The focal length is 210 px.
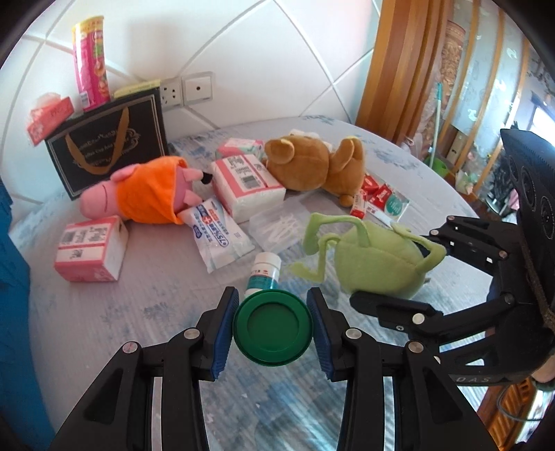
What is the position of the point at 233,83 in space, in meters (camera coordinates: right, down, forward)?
(-0.112, -0.434, 0.485)

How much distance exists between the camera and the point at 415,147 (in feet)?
3.316

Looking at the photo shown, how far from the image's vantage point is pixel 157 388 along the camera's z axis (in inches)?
6.53

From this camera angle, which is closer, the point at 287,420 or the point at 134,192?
the point at 287,420

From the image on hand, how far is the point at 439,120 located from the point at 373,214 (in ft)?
3.785

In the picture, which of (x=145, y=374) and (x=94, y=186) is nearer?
(x=145, y=374)

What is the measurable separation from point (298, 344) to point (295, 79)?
745 millimetres

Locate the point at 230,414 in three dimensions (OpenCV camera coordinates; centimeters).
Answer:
(-4.5, 18.6, 16.4)

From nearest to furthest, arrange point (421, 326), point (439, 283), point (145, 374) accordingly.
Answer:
point (145, 374) → point (421, 326) → point (439, 283)

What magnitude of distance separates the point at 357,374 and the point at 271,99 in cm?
72.0

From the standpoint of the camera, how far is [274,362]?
91 mm

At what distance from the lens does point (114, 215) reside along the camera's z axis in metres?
0.256

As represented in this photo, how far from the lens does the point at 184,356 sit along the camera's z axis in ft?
0.209

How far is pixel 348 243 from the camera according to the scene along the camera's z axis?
130 millimetres

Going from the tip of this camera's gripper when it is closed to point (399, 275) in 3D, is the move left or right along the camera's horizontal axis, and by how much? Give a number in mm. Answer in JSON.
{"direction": "right", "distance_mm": 74}

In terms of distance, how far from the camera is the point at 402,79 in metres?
0.583

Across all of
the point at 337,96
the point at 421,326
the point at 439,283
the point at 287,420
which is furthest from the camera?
the point at 337,96

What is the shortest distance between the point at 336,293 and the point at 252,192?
7.24 inches

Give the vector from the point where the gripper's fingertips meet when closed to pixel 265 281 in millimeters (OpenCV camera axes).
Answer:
(-9, 15, 108)

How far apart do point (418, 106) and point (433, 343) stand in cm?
121.1

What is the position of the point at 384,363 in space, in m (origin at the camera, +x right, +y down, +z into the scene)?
(0.042, 0.048, 0.063)

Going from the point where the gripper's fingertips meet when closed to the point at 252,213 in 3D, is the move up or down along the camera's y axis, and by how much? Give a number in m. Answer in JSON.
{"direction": "up", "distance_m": 0.072}

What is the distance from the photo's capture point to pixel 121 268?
0.849 feet

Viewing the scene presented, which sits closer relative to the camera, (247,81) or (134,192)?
(134,192)

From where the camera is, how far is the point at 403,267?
0.108m

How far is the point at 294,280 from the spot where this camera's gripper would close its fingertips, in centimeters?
15.1

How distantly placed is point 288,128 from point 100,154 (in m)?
0.518
